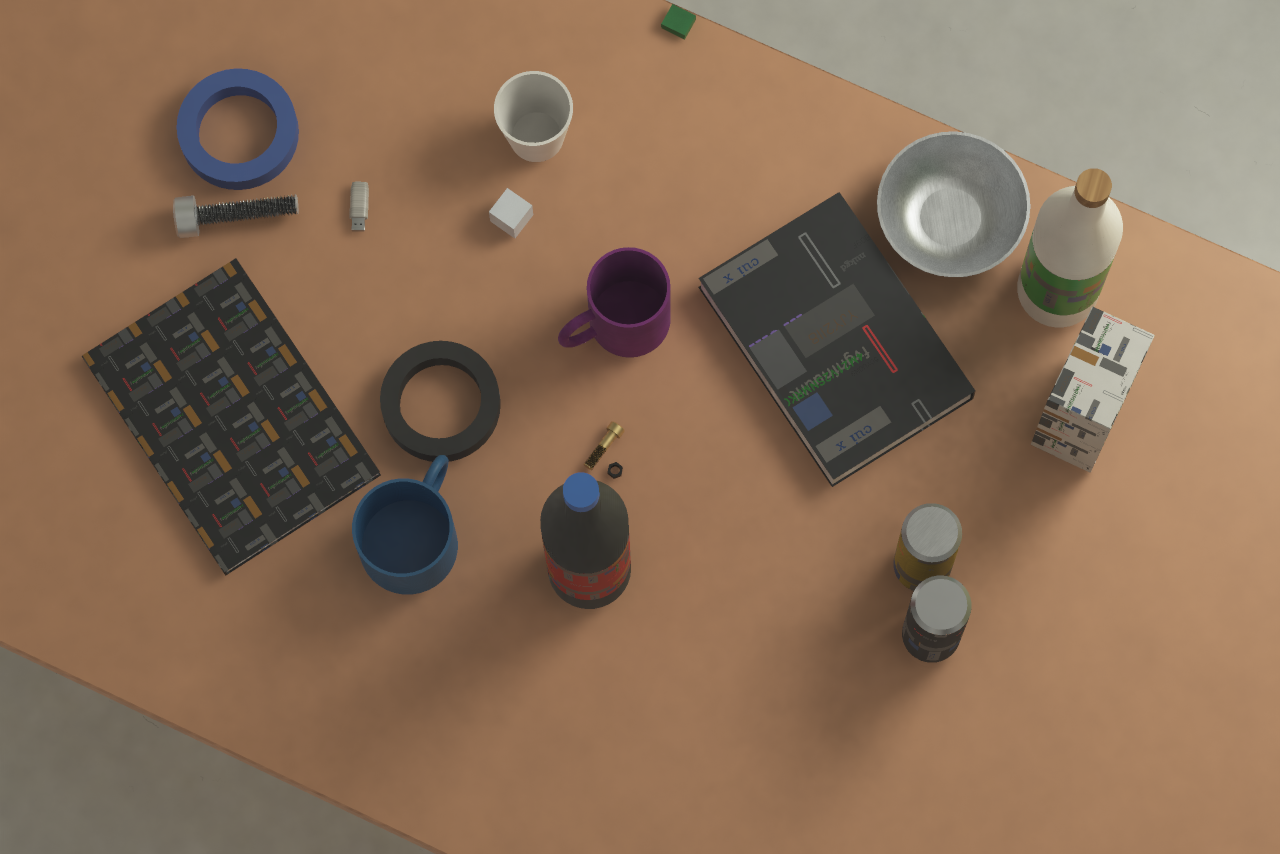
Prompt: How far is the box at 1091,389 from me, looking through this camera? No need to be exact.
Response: That's 3.2 m.

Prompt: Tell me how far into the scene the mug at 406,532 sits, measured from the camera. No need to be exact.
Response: Approximately 3.3 m.

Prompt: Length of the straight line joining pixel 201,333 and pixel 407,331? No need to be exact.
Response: Roughly 0.2 m.

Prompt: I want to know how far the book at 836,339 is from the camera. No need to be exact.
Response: 3.3 m or so.

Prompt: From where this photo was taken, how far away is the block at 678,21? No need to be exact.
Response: About 3.4 m from the camera.

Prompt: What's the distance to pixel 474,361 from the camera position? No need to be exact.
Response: Roughly 3.3 m from the viewpoint.

